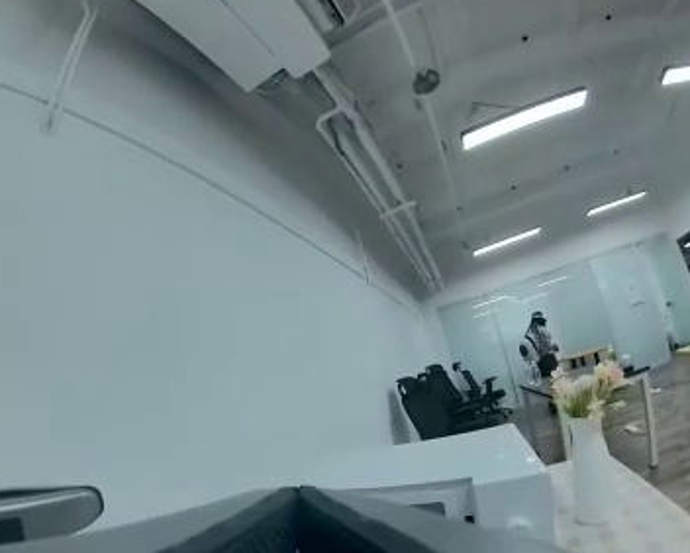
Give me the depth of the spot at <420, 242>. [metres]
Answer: About 3.79 metres.
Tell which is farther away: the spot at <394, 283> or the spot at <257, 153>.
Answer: I'd go with the spot at <394, 283>.
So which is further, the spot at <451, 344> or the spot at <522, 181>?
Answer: The spot at <451, 344> is the more distant one.
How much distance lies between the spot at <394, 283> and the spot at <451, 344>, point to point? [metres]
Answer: approx 2.23 metres
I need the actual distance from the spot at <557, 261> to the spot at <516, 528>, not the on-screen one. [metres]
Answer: About 6.08 metres.
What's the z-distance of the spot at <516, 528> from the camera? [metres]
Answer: Looks like 0.25 metres.
